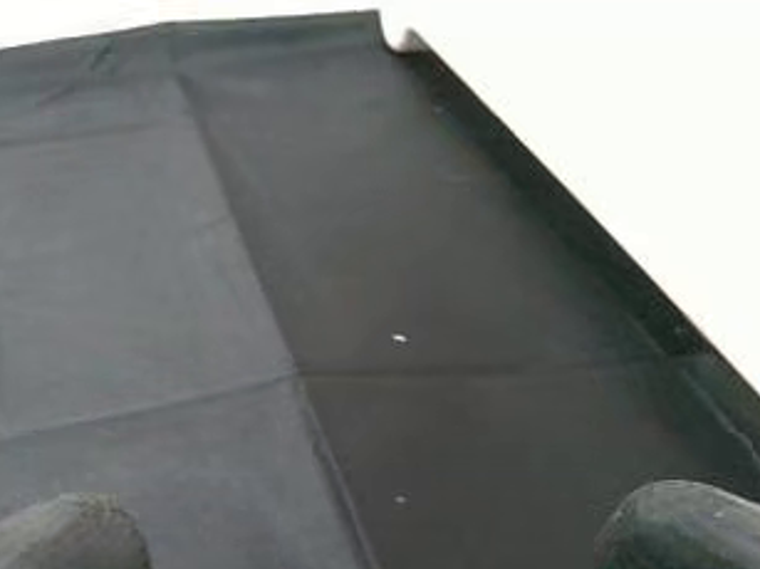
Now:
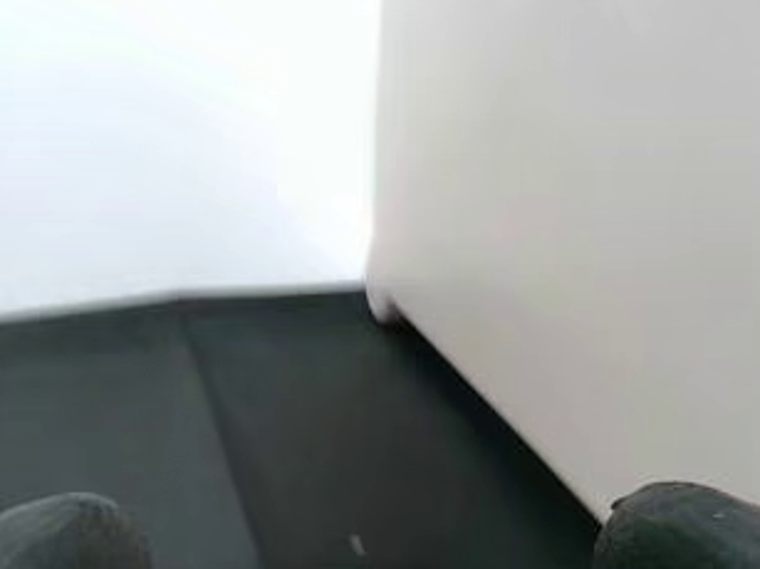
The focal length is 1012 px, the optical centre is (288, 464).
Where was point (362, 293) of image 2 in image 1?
[375, 16]
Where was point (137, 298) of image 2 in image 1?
[117, 26]
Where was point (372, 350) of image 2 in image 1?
[392, 88]
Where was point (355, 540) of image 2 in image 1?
[398, 337]
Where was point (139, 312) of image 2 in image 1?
[121, 45]
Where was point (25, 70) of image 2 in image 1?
out of view
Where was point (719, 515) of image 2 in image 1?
on the gripper
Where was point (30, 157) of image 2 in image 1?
out of view
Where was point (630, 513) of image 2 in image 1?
on the gripper
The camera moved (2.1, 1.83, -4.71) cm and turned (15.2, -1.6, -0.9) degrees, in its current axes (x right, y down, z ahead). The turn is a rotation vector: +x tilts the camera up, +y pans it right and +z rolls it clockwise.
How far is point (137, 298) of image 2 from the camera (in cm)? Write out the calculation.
Same point in image 1: (117, 26)
Lens distortion: small
Corrected for the turn = (117, 26) rotated by (-15.2, 1.6, 0.9) degrees = (162, 317)
Disparity in x = 162 − 137 = 25 px
Pixels from centre = 162 − 288 = -126 px
Depth = (focal length × move right − pixels from centre × move ahead) / disparity = (1012 × 2.1 − (-126) × (-4.71)) / 25 = (2125.2 − 593.46) / 25 = 1531.74 / 25 = 61.3 cm
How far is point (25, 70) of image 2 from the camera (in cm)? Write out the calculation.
Same point in image 1: out of view, so can't triangulate
Depth ≈ 56.3 cm
